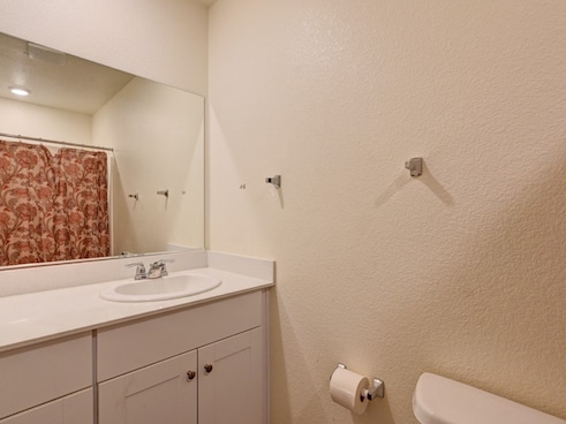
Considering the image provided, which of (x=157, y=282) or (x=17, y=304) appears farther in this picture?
(x=157, y=282)

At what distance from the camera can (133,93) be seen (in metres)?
1.51

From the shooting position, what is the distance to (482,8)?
2.81 ft

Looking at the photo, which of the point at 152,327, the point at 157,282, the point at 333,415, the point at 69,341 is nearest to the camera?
the point at 69,341

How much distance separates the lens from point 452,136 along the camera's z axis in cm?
90

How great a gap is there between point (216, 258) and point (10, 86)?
121 cm

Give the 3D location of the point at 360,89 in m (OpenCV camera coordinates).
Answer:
(0.28, -0.45, 1.11)

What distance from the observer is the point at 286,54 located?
136 centimetres

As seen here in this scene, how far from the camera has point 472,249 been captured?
866mm

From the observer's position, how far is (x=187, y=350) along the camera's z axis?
108cm

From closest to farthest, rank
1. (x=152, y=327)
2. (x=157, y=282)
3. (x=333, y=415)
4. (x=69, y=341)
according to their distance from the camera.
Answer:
(x=69, y=341)
(x=152, y=327)
(x=333, y=415)
(x=157, y=282)

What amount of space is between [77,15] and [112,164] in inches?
26.3

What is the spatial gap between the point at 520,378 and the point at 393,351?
33cm

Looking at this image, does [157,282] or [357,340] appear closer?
[357,340]

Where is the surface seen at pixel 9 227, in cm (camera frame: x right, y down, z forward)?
(-114, 7, 117)

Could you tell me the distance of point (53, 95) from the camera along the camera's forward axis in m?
1.27

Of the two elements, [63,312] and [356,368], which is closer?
[63,312]

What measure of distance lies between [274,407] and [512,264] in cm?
117

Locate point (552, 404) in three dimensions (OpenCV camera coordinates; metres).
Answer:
(0.65, 0.47, 0.74)

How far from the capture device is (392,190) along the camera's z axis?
102cm

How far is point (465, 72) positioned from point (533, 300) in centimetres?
64

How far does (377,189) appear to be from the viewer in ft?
3.48

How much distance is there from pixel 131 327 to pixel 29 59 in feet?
3.94
